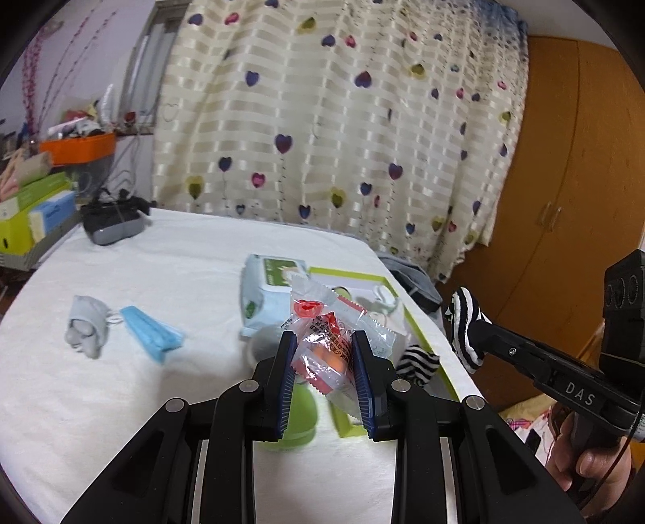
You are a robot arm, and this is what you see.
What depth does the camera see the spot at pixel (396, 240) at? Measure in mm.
About 1003 millimeters from the camera.
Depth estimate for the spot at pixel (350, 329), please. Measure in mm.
It's 121 millimeters away.
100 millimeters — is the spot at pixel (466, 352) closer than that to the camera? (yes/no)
No.
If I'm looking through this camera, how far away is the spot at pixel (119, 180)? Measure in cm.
58.7 centimeters.
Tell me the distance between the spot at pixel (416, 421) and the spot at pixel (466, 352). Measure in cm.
Estimated: 11.2 centimeters.
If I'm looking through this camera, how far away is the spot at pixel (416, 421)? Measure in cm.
Somewhere near 6.0 centimeters.
